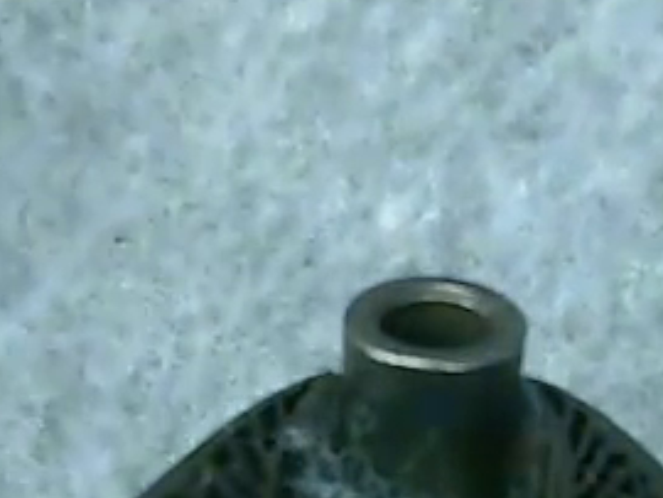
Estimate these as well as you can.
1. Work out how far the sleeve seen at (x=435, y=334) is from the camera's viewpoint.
115 millimeters.
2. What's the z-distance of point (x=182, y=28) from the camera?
158 millimeters.
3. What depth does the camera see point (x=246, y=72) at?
155 millimeters.
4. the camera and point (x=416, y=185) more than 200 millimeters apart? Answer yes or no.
No.
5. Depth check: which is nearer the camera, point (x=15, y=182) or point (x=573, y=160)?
Point (x=573, y=160).
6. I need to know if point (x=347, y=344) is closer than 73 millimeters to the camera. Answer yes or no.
No.
